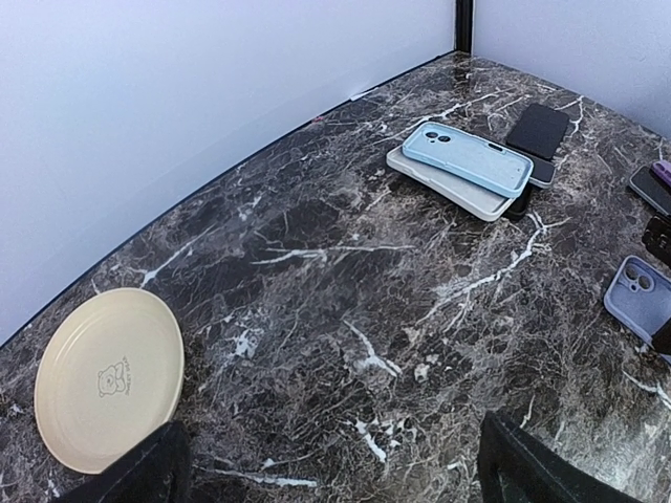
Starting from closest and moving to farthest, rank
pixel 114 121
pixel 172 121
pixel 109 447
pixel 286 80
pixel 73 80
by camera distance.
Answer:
1. pixel 109 447
2. pixel 73 80
3. pixel 114 121
4. pixel 172 121
5. pixel 286 80

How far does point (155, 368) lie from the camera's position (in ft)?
1.007

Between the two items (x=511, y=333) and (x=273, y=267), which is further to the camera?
(x=273, y=267)

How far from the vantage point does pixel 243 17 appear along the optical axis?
405 millimetres

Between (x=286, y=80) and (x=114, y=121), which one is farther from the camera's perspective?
(x=286, y=80)

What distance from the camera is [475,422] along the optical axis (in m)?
0.242

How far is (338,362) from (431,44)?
2.250ft

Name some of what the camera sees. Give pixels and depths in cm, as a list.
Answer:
- cream plate (105, 377): 30.7 cm
- pale blue case (467, 157): 39.0 cm

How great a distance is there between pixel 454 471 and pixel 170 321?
278 millimetres

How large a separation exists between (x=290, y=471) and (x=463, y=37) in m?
0.881

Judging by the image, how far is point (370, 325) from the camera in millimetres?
313

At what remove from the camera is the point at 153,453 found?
0.072 m

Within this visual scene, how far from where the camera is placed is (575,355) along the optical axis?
0.836ft

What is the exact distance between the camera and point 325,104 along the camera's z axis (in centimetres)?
57.7

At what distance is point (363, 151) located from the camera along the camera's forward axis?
474 millimetres

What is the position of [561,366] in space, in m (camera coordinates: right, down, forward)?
(0.201, 0.097, 0.253)

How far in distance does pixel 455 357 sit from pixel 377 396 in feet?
0.237

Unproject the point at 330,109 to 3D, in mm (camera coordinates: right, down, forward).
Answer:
(7, -248, 589)
